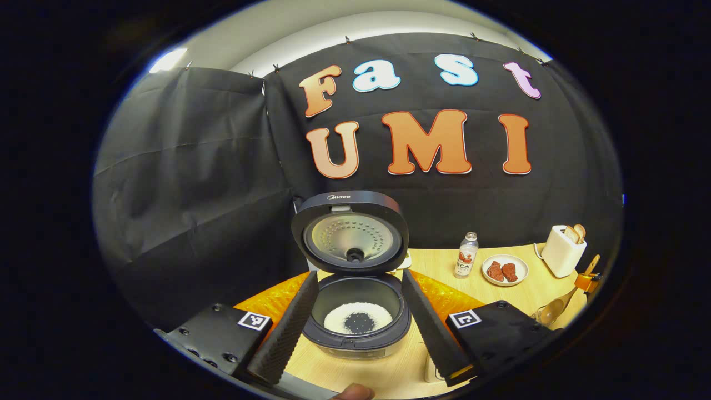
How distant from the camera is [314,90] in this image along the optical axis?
30.89 inches

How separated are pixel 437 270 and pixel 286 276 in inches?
38.10

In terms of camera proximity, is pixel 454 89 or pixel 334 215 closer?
pixel 334 215

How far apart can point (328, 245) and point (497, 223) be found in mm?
688

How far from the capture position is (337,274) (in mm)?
413

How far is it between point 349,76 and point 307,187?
0.763 meters

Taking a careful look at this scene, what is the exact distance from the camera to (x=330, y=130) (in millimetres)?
823

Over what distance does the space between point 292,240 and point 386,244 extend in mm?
932

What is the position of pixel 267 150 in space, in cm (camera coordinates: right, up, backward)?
(-54.2, 35.0, -94.4)

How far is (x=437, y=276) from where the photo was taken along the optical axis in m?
0.523

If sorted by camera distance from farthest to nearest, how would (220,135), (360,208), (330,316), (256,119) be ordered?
(256,119) > (220,135) > (330,316) > (360,208)

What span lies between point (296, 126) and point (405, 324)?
1143 mm

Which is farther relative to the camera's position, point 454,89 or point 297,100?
point 297,100

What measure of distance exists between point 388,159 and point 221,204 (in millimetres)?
775

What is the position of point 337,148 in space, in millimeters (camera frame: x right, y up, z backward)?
(-95, 297, -840)

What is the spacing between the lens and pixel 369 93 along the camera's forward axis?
0.664 metres

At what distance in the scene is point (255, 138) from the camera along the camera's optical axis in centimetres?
85.5

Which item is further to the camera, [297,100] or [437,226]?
[297,100]

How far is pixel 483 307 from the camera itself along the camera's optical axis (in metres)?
0.061

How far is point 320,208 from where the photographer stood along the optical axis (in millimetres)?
273

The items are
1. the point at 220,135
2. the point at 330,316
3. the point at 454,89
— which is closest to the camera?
the point at 330,316

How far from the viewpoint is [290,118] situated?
3.076 ft

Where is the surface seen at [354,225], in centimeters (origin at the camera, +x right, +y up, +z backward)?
(-0.4, -4.9, -31.4)
